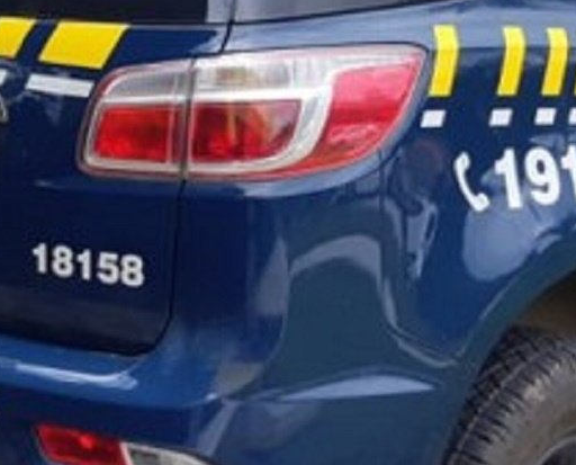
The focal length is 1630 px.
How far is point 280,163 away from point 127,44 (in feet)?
1.05

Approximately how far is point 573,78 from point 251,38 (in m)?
0.71

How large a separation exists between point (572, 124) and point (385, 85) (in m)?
0.49

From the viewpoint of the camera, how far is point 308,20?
271 centimetres

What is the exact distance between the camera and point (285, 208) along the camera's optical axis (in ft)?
8.58

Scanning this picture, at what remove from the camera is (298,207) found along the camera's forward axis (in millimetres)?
2624

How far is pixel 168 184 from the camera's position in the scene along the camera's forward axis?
8.63ft

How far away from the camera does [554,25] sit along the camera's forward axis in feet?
10.0

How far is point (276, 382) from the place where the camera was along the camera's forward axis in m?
2.65

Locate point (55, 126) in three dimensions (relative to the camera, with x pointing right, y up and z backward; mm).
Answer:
(-386, 176, -2696)

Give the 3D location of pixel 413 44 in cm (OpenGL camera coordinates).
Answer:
(21, 32, -278)

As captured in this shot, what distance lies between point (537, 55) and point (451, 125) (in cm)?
28

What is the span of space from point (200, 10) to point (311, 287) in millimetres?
484

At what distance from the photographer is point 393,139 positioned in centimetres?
272

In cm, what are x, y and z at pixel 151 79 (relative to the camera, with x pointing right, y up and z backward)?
(-22, 25, -264)

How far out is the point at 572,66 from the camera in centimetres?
306

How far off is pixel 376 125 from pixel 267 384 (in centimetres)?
46

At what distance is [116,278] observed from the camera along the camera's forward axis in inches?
105
